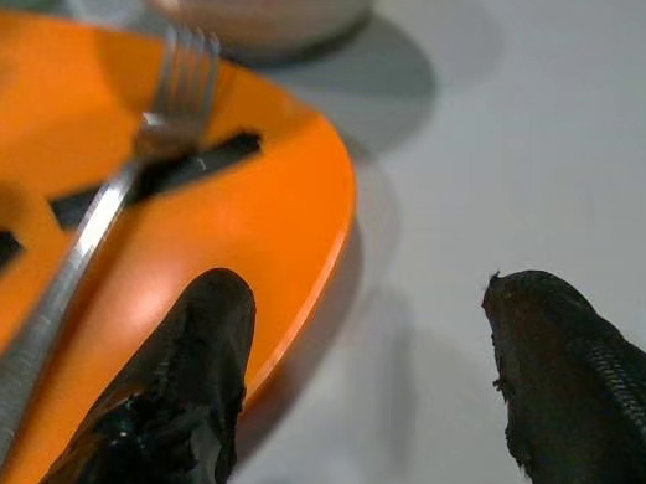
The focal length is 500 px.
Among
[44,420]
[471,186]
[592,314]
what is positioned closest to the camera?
[592,314]

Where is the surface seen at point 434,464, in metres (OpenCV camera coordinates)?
(0.031, 0.061, 0.136)

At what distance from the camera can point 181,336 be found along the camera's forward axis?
0.076 metres

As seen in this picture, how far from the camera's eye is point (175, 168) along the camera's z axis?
0.620 feet

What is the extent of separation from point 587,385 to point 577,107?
22.4cm

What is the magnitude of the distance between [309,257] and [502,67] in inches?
6.86

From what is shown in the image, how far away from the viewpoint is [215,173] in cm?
18.9

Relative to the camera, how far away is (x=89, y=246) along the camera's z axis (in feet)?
0.526

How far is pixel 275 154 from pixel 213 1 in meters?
0.059

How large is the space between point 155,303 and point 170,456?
3.80 inches

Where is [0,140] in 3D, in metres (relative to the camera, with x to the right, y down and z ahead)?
(-0.121, -0.038, 0.191)

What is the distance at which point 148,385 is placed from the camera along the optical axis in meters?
0.066

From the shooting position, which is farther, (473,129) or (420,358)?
(473,129)

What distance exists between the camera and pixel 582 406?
67 mm

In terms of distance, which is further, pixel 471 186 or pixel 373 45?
pixel 373 45

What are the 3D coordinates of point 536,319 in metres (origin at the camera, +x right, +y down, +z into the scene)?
(0.035, 0.013, 0.081)

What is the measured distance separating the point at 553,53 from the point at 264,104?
178 millimetres

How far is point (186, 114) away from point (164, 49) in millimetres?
38

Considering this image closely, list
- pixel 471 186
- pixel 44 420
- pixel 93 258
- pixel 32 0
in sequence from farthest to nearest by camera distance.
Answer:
1. pixel 32 0
2. pixel 471 186
3. pixel 93 258
4. pixel 44 420

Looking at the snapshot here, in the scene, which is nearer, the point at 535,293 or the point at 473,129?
the point at 535,293

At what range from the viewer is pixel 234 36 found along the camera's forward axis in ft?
0.681

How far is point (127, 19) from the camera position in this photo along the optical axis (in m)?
0.256

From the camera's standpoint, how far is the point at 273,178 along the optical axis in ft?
0.612
